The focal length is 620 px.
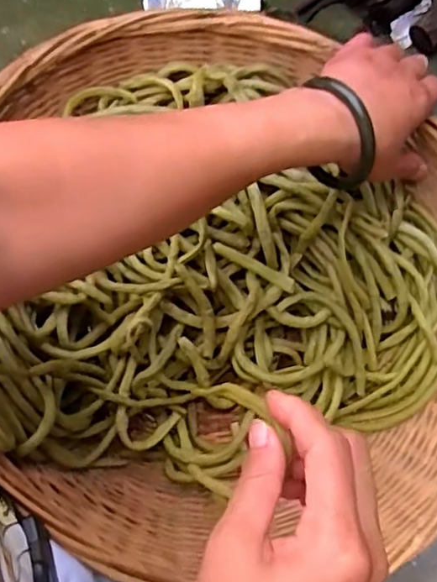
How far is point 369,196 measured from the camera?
50.0 cm

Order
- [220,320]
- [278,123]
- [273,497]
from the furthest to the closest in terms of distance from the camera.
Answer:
1. [220,320]
2. [278,123]
3. [273,497]

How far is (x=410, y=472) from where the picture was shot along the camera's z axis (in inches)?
18.16

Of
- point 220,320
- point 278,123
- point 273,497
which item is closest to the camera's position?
point 273,497

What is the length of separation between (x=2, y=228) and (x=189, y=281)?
0.708ft

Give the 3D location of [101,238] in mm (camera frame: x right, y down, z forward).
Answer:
(-59, -26, 306)

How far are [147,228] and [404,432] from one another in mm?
282

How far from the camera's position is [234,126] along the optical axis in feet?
1.126

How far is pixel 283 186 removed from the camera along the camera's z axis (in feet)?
1.624

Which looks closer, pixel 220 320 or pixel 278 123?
pixel 278 123

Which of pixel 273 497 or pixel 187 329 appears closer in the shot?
pixel 273 497

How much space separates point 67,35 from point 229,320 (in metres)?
0.248

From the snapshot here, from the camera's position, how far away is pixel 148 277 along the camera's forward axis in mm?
500

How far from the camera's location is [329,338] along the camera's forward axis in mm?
518

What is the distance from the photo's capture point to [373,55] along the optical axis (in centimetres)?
43.3

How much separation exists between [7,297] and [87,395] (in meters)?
0.205

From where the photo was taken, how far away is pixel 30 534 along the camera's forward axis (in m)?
0.330

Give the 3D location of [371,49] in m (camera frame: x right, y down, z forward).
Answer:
(0.106, -0.167, 0.437)

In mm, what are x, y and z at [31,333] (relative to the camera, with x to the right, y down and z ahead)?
(-135, 32, 440)

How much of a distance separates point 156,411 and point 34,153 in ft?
0.874

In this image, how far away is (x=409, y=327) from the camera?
0.491 meters

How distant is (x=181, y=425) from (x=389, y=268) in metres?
0.209
